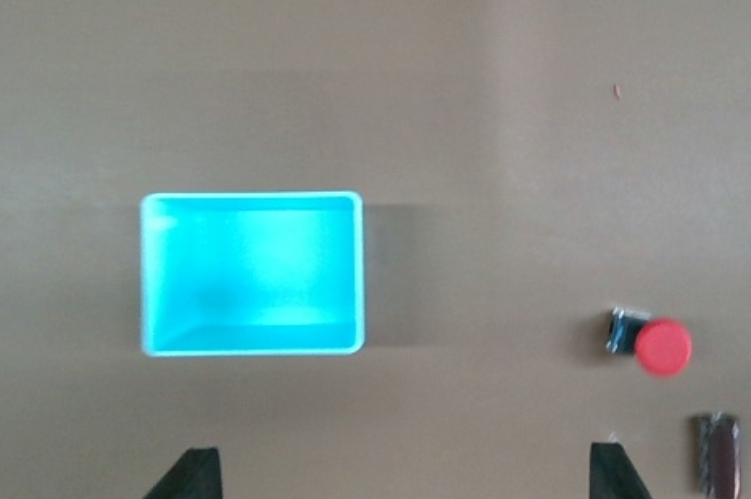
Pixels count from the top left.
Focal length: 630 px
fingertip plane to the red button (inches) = 9.8
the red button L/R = right
